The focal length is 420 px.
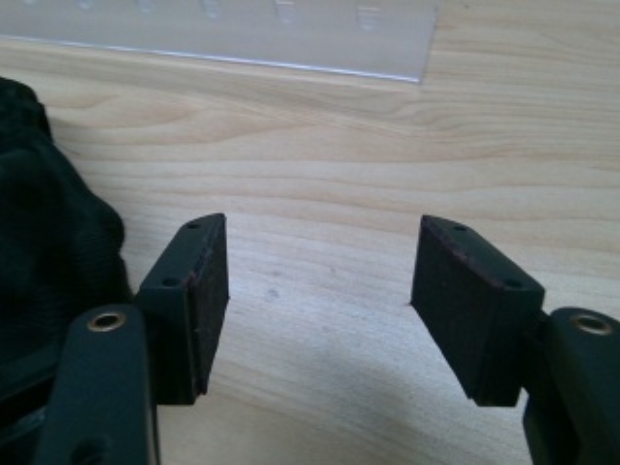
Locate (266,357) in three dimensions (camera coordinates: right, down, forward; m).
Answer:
(-0.014, 0.039, 0.132)

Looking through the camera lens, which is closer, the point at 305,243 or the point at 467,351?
the point at 467,351

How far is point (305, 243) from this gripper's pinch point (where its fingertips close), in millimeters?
43

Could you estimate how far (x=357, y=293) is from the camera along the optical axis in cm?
14.3

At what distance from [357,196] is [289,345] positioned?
0.065 meters

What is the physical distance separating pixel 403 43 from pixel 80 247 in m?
0.157

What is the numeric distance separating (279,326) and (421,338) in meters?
0.045

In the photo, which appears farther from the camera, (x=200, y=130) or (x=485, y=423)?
(x=200, y=130)

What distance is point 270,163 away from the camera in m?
0.180

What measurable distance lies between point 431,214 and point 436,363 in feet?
0.185

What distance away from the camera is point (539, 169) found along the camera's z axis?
6.69 inches

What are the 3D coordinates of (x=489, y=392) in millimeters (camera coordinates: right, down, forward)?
(31, 28, 75)

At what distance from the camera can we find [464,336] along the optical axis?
8.0cm

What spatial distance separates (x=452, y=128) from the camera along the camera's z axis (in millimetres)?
186

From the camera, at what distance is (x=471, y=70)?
209mm

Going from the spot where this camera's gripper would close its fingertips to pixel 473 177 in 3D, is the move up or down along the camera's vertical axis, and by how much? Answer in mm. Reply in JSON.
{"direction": "up", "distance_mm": 28}

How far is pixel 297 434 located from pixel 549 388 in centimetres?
7.3

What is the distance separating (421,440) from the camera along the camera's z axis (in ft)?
0.384

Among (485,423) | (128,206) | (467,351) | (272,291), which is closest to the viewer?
(467,351)

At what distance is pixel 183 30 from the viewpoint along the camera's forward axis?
21.5 cm

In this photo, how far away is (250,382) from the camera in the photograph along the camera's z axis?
128 millimetres

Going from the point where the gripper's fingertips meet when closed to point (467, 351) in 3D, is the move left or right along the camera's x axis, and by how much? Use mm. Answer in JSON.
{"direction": "right", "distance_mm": 26}

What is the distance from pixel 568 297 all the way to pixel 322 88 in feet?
0.452

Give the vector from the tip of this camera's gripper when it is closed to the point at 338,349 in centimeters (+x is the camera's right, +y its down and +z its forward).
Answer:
(0.6, 3.0, 2.0)

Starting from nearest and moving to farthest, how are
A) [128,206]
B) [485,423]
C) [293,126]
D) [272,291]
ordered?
[485,423] → [272,291] → [128,206] → [293,126]

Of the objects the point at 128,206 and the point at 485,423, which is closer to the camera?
the point at 485,423

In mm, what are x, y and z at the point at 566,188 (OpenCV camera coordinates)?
(97, -17, 164)
